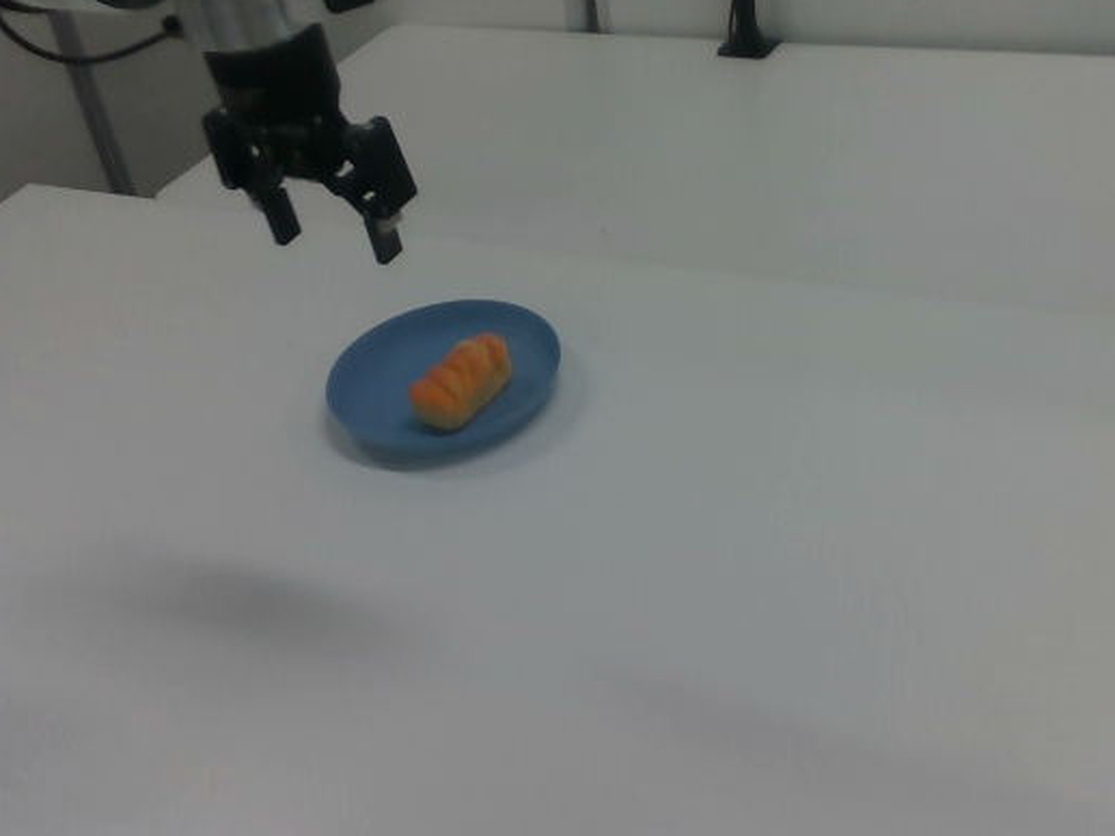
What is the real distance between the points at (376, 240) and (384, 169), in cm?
5.8
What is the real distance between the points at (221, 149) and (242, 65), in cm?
11.3
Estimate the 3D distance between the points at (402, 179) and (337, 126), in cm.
5.3
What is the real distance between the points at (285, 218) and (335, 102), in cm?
12.6
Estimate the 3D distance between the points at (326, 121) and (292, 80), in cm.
3.7
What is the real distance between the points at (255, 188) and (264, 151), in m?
0.05
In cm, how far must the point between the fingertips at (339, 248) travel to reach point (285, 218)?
4.8
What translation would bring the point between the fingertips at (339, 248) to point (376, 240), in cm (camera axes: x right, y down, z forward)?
3.3, -0.3, -4.3
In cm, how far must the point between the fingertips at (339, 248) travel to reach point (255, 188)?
7.0
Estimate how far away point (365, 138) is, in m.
0.82
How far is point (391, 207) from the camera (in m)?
0.84
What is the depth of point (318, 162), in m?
0.84
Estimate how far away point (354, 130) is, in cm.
82.5
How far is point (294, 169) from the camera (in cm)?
86.5
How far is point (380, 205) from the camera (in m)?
0.84
